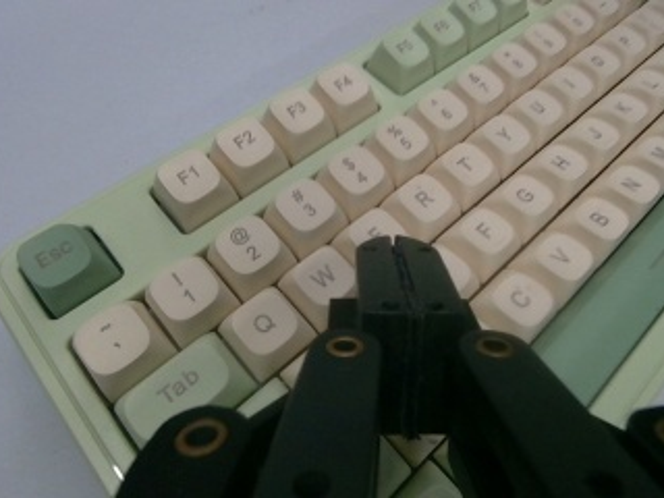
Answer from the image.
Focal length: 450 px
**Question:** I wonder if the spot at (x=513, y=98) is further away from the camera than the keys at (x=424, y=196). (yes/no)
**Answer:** Yes

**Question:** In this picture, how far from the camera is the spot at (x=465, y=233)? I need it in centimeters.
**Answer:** 12.3

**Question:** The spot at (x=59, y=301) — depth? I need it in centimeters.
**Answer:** 11.1

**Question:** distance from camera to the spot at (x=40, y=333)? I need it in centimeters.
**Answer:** 11.1

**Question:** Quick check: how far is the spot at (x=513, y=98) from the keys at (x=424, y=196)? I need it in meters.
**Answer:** 0.057

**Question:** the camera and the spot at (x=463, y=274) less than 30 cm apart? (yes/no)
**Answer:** Yes

